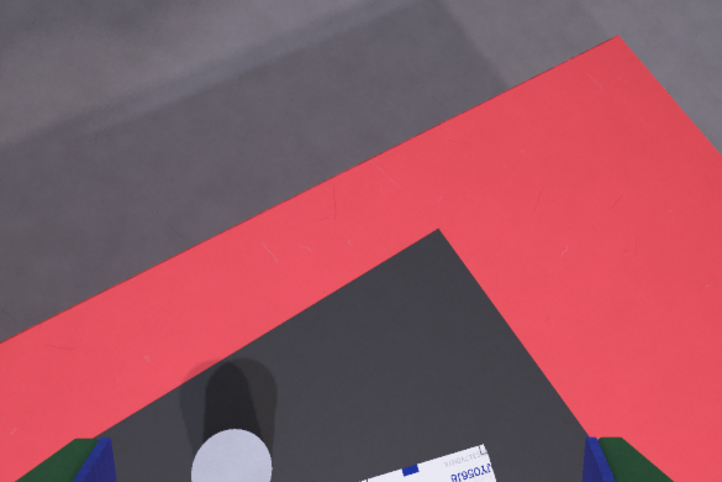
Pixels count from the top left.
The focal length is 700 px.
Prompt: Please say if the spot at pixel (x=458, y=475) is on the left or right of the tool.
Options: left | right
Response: right

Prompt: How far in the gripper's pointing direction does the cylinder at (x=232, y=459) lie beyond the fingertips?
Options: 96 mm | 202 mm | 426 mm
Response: 202 mm

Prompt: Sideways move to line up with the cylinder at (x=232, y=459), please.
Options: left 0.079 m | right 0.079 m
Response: left 0.079 m

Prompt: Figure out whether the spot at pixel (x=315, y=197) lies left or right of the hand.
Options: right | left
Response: left

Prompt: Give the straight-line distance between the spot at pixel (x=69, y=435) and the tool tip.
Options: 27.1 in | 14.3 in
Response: 14.3 in

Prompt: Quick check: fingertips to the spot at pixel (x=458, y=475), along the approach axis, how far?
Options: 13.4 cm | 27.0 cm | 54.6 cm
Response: 27.0 cm

